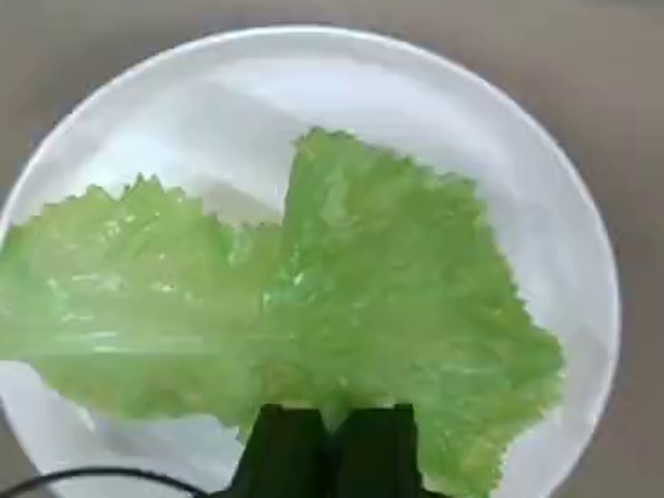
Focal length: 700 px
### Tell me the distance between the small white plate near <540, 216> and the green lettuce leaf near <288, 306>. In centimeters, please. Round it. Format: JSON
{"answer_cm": 9}

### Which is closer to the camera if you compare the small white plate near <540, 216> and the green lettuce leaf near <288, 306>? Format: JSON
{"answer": "green lettuce leaf"}

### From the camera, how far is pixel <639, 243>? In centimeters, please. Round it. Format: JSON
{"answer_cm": 21}

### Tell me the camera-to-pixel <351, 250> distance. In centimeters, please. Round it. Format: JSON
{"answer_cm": 15}

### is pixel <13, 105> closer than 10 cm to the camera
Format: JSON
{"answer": false}

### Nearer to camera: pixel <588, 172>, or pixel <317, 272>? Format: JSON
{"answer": "pixel <317, 272>"}

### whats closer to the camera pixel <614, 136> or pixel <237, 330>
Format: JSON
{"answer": "pixel <237, 330>"}

